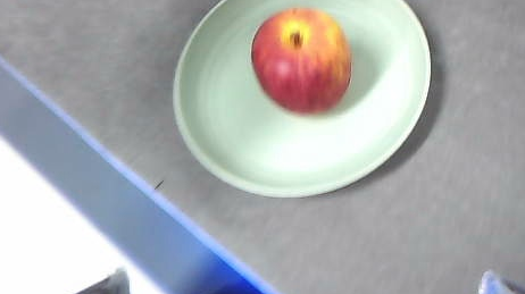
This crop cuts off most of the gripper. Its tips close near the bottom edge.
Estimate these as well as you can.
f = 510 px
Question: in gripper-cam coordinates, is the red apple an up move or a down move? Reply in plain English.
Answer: Camera frame says up.

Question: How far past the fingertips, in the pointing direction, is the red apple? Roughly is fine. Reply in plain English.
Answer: Close to 238 mm.

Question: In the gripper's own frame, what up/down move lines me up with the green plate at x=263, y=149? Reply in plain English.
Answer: Move the gripper 44 mm down.

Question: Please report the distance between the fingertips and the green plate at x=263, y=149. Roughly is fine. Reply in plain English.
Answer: 276 mm away.

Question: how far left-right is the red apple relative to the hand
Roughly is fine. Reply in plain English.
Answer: 4 mm left, roughly.

